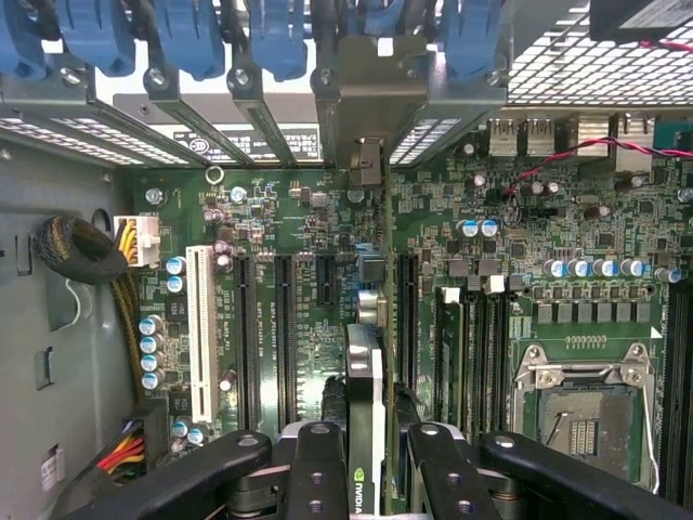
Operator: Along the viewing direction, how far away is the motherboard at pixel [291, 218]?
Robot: 0.214 m
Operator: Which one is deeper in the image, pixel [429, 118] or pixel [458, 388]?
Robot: pixel [458, 388]
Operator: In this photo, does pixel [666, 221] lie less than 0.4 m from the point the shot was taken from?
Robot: yes
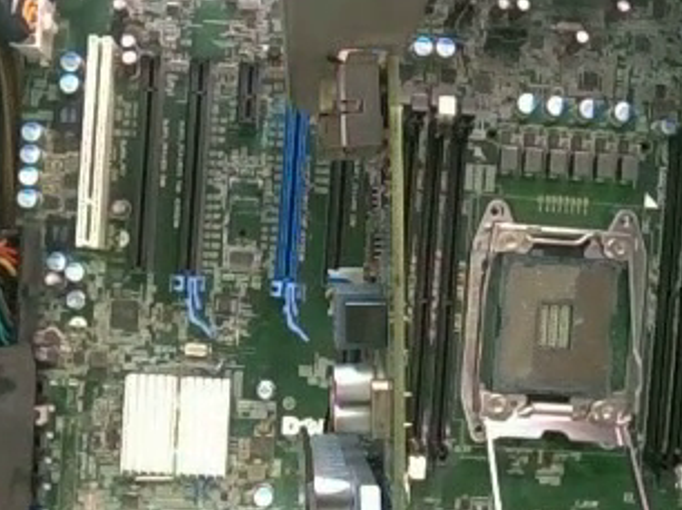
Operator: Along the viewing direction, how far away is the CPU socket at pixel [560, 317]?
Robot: 0.378 m
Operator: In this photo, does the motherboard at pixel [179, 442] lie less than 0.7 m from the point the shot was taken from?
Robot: yes
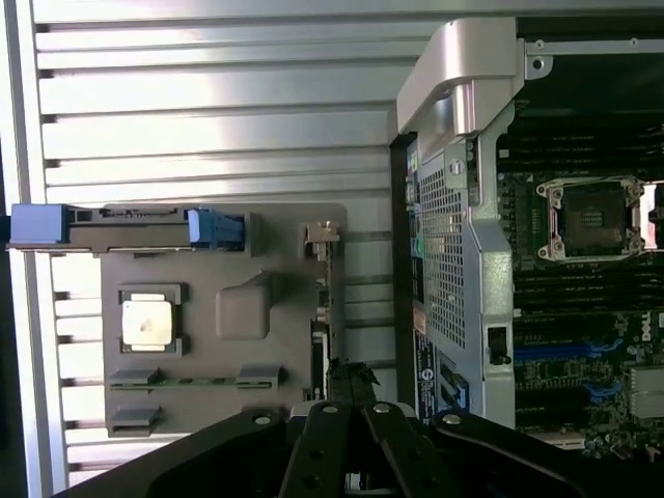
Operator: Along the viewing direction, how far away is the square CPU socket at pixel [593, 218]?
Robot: 0.361 m
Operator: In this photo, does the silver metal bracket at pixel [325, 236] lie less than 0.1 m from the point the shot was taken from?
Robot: no
